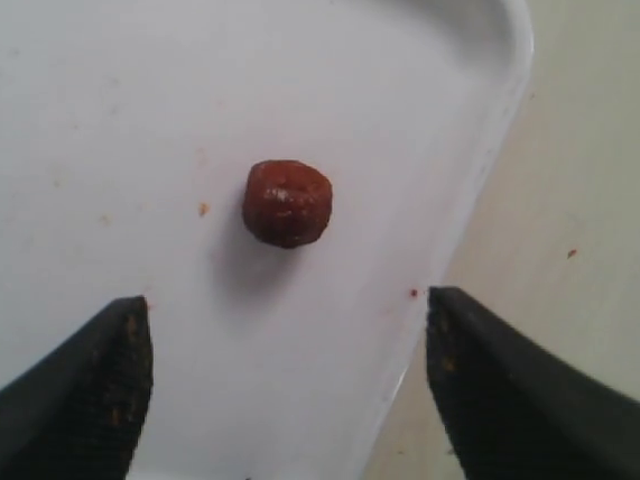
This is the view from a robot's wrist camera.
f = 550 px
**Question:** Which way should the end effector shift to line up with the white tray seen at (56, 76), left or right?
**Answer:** Left!

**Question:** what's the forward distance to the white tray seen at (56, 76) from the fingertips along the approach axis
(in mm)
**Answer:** 37 millimeters along the approach axis.

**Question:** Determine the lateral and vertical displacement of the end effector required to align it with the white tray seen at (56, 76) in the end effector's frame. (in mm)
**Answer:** Move the gripper 57 millimeters left and 49 millimeters up.

